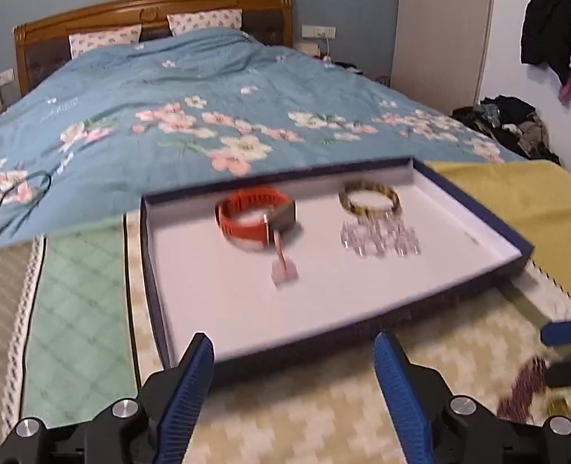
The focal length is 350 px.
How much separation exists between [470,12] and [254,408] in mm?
2360

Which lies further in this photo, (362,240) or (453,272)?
(362,240)

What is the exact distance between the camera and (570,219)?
0.355 metres

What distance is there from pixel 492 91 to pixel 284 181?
6.497 feet

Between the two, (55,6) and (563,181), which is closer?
(563,181)

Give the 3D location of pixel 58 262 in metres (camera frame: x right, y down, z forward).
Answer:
(-0.200, 0.025, 0.264)

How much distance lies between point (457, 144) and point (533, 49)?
3.703 ft

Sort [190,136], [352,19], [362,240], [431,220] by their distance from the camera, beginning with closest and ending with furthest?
[362,240]
[431,220]
[190,136]
[352,19]

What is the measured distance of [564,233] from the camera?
1.075 feet

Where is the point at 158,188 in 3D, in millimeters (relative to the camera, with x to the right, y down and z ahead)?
(-187, -66, 498)

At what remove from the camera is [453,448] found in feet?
0.201

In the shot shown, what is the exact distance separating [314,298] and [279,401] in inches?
3.31

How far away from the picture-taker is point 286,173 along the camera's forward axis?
0.345m

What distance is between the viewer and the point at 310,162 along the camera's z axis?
0.593 meters

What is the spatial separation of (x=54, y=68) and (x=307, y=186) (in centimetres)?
216.3

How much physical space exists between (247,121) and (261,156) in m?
0.277

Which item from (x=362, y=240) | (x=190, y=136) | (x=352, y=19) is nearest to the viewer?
(x=362, y=240)

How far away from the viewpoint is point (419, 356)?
0.673 feet

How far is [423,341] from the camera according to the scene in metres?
0.216

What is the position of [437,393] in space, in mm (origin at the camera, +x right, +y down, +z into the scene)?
(40, 42, 80)

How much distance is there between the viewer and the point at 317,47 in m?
2.291

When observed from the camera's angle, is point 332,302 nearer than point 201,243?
Yes

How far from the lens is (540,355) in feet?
0.647
